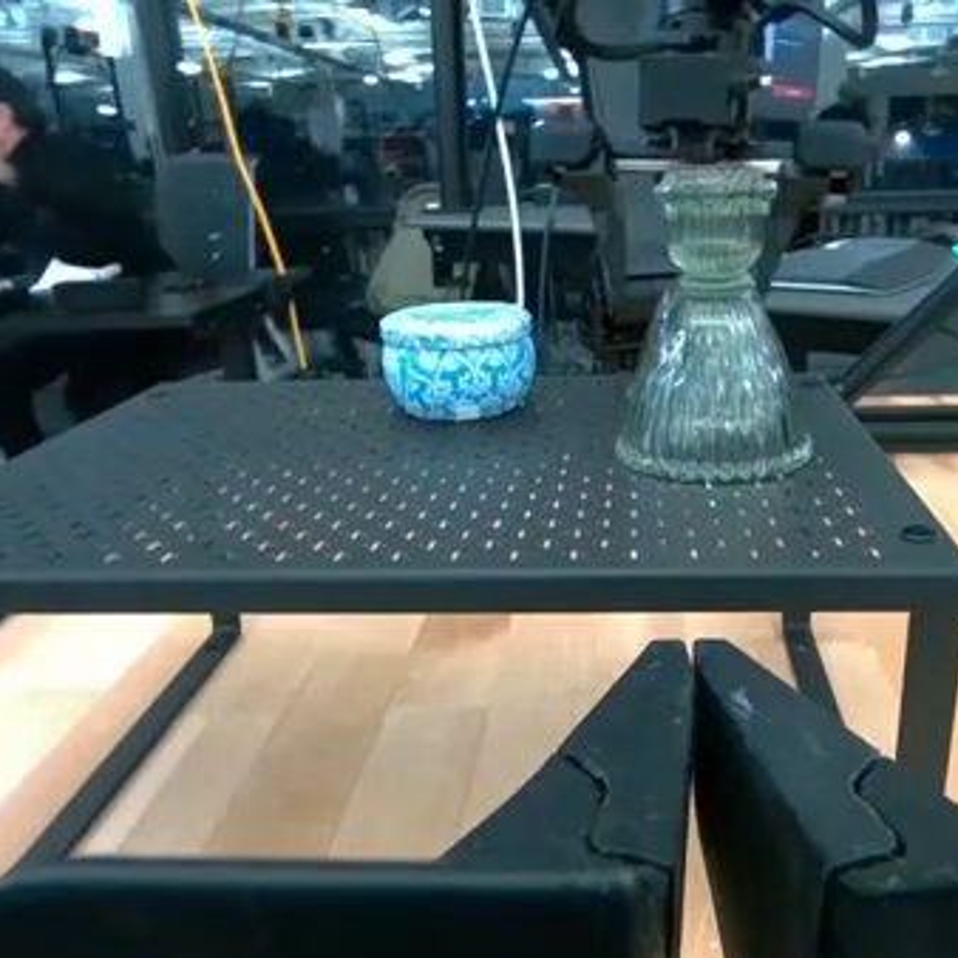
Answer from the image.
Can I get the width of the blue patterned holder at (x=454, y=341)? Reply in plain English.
About 6.2 cm across.
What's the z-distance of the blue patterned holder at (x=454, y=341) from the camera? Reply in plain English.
Somewhere near 37.0 cm.
